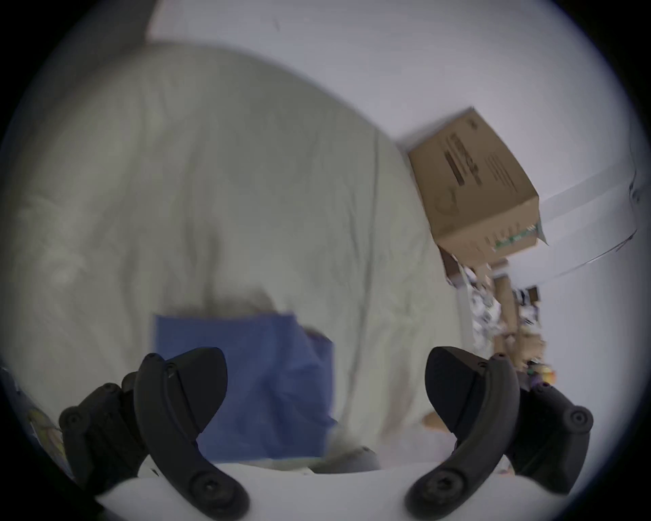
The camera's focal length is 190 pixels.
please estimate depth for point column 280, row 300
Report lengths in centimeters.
29.9 cm

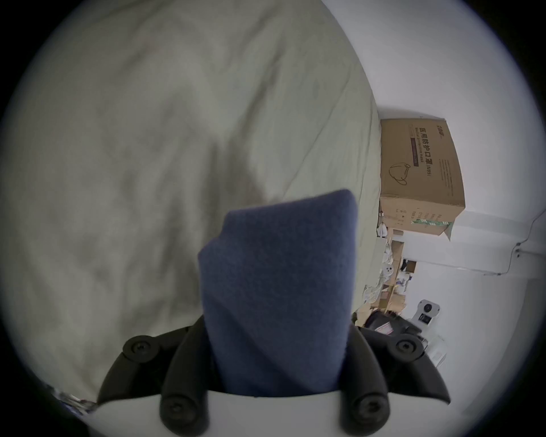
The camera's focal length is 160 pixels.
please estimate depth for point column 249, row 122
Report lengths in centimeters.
11.3 cm

